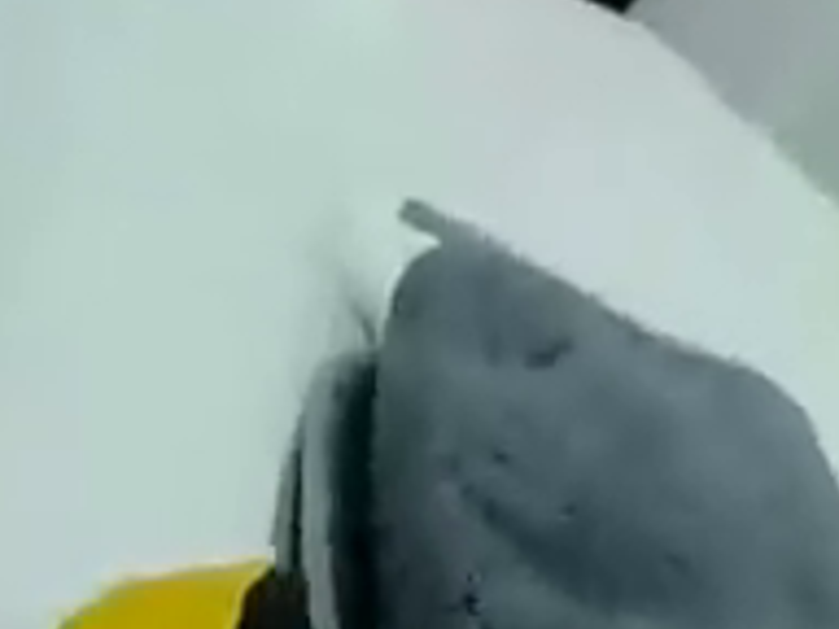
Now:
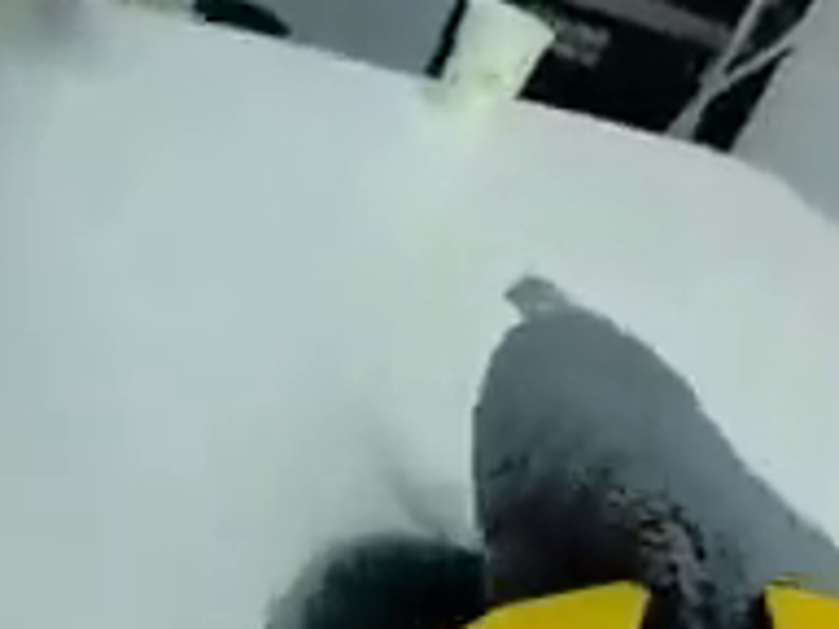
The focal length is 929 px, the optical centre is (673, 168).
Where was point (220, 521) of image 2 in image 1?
[119, 310]
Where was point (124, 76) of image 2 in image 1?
out of view
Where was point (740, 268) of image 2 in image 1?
[632, 127]
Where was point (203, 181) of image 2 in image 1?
out of view
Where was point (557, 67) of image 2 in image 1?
out of view
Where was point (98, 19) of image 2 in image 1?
out of view
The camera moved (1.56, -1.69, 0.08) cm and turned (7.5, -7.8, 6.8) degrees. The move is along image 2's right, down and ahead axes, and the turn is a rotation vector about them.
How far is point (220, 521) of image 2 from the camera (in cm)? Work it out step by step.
Same point in image 1: (119, 310)
Lens distortion: too large to triangulate
Depth by eye ≈ 23.0 cm
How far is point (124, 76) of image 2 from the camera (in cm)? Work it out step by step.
Same point in image 1: out of view, so can't triangulate
Depth by eye ≈ 44.4 cm
